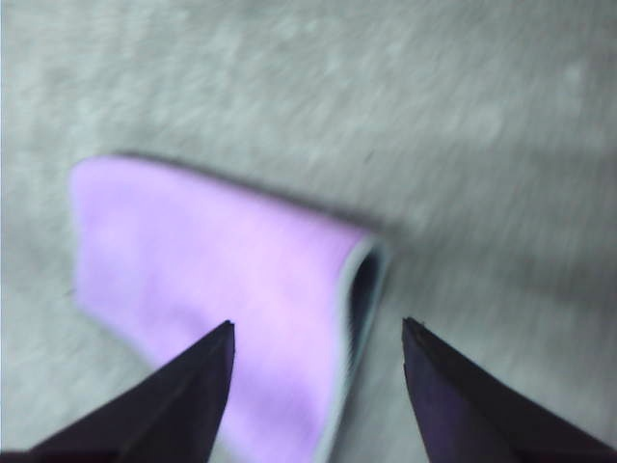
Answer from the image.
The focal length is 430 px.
Query: Can you estimate how far the cloth at (x=213, y=300) is from the spot at pixel (x=291, y=268) (mm)? A rough figure will do. Leave out the unit.
Result: 63
Query: Could you work out the distance between the spot at pixel (x=598, y=149) and the spot at pixel (x=418, y=137) (mm)? A rough figure will do. Leave out the unit.
Result: 63
Query: Is the cloth at (x=213, y=300) farther from the camera than the spot at pixel (x=598, y=149)? True or false?
Result: true
Query: Find the real distance, not the image one, between the spot at pixel (x=503, y=68) and the spot at pixel (x=111, y=233). Give it in mm. A rough figure will do. Leave out the unit.
Result: 245
Query: Of the spot at pixel (x=503, y=68) and the spot at pixel (x=111, y=233), which has the smaller depth?
Result: spot at pixel (x=503, y=68)
Query: is the spot at pixel (x=10, y=329) behind the spot at pixel (x=291, y=268) depth-wise
True or false?
Result: true
